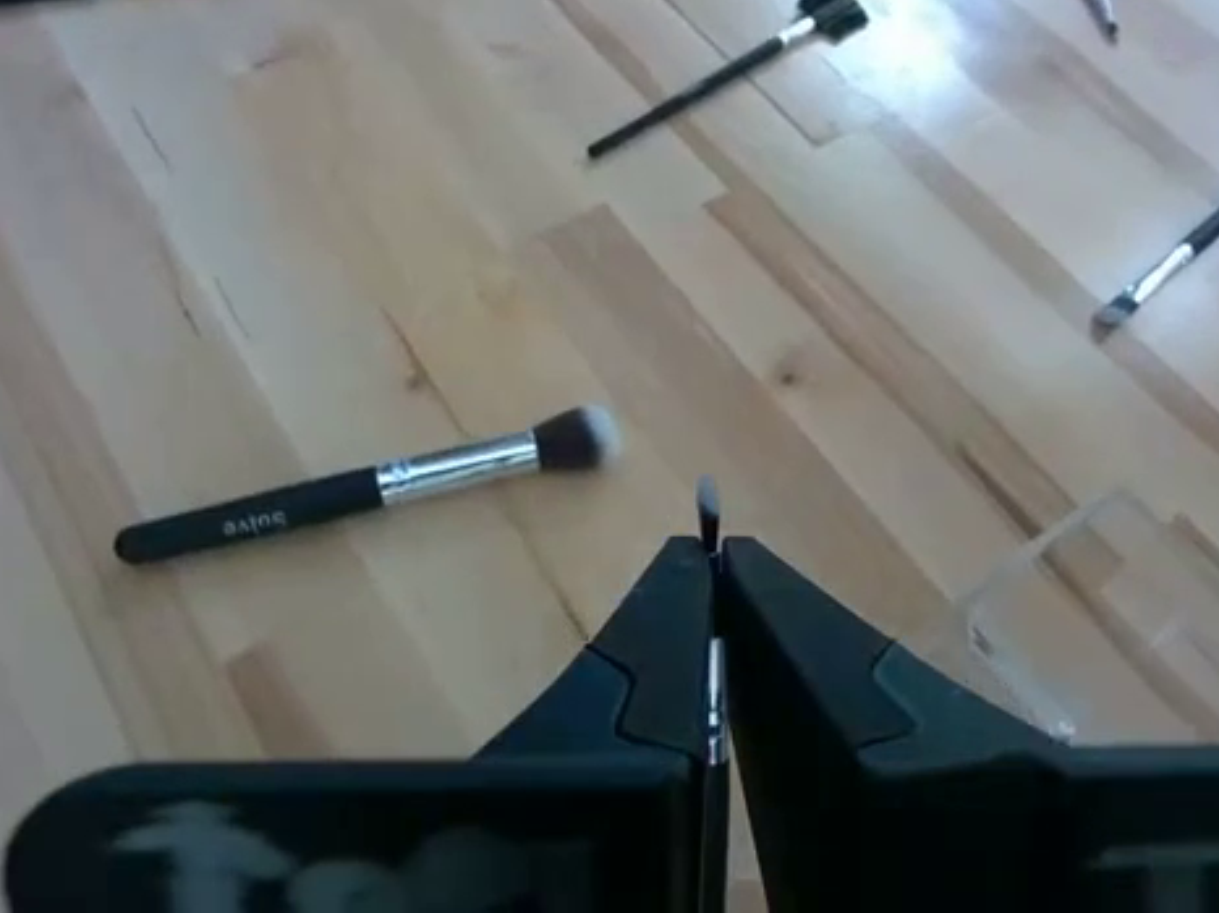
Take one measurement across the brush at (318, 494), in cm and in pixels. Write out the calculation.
Real size ~ 13.9 cm
Edges: (116, 537), (615, 432)
Size in the image = sqrt((615 - 116)**2 + (537 - 432)**2) = 510 px
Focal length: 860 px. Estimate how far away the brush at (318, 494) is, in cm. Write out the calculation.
Distance from the camera = focal length * real size / size in the image = 860 * 13.9 / 510 = 23.4 cm
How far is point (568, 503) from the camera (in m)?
0.26
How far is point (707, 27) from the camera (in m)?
0.36
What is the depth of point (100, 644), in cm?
22.2
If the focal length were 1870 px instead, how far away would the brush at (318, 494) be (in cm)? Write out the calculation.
Distance from the camera = focal length * real size / size in the image = 1870 * 13.9 / 510 = 51.0 cm
